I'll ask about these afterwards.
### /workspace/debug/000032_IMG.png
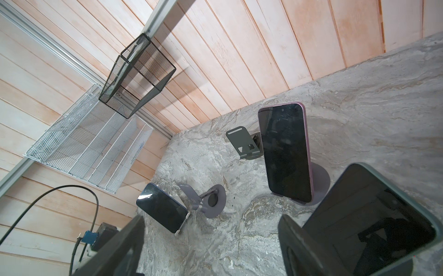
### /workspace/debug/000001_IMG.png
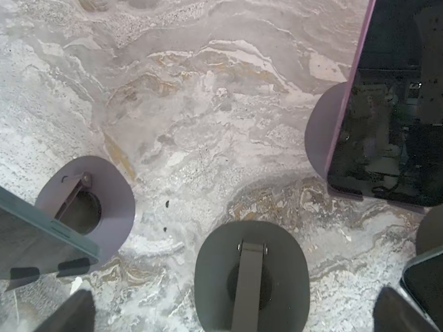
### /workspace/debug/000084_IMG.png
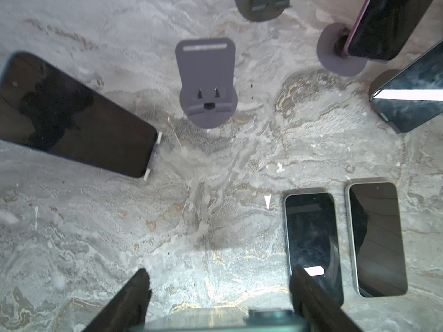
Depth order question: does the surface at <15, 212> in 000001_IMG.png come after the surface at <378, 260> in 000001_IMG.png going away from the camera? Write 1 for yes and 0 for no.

0

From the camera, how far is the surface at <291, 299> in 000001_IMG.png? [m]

0.234

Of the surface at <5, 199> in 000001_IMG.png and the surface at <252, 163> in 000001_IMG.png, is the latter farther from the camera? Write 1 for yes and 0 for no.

1

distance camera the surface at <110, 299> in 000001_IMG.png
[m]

0.255

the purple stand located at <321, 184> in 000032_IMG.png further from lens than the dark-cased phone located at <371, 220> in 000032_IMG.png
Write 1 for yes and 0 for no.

1

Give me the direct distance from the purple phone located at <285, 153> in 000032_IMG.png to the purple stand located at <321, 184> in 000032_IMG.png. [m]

0.103

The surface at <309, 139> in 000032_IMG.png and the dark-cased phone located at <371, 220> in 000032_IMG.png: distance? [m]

0.211

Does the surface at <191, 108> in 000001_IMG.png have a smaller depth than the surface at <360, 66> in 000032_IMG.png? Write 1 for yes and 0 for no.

1

